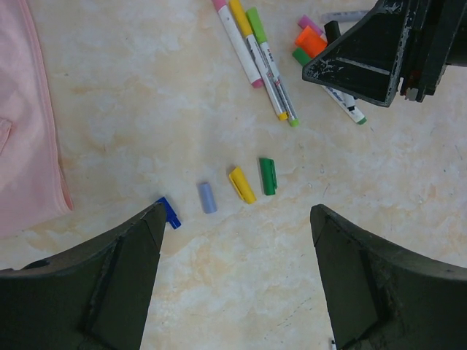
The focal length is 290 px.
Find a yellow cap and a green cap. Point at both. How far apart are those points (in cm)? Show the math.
Yellow cap: pixel (237, 178), depth ≈ 30.0 cm
Green cap: pixel (266, 164), depth ≈ 31.0 cm
Gap in the image plane ≈ 3.5 cm
Depth gap = 31.0 − 30.0 = 1.0 cm
Distance = √(gap in the image plane² + depth gap²) = √(3.5² + 1.0²) = 3.6 cm
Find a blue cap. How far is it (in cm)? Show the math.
Location: (208, 202)
Opposite edges: (203, 183), (211, 213)
Size in the image = √((211 − 203)² + (213 − 183)²) = 31 px
True size ≈ 3.1 cm
Distance from the camera = focal length × true size / size in the image = 290 × 3.1 / 31 = 29.0 cm
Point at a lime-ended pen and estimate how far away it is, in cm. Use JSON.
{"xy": [252, 14], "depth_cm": 31.4}
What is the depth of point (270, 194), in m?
0.311
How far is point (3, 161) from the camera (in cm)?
24.6
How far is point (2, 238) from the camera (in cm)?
24.7
